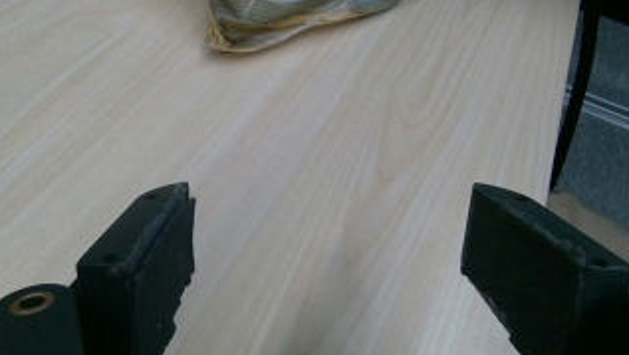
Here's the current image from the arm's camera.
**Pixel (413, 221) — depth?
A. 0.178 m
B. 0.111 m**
A

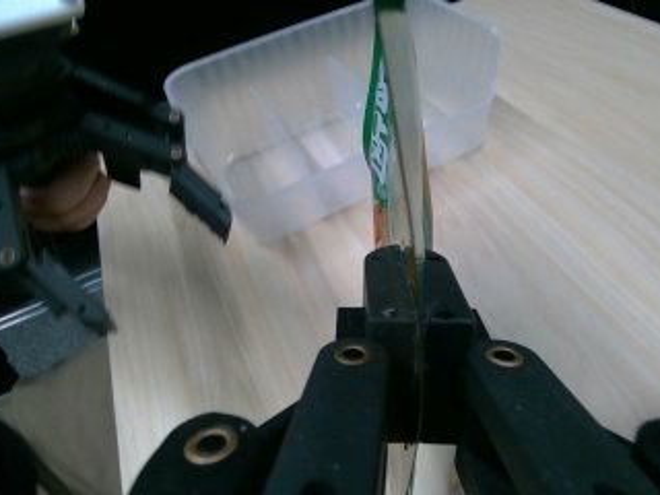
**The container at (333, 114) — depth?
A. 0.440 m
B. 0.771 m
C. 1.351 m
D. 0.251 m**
A

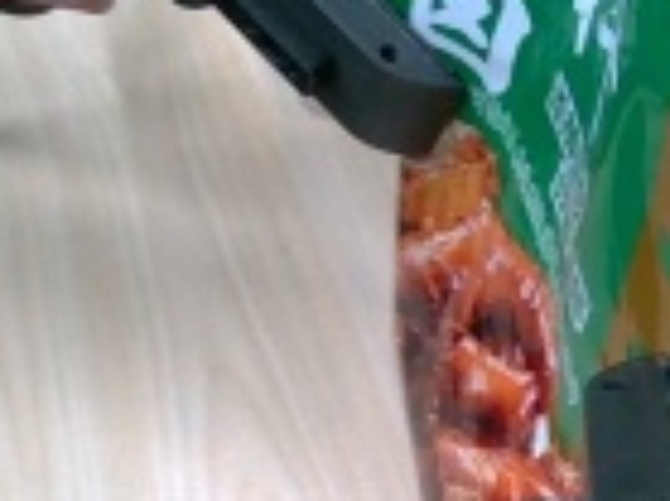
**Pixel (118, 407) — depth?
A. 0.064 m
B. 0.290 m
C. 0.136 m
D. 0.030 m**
B

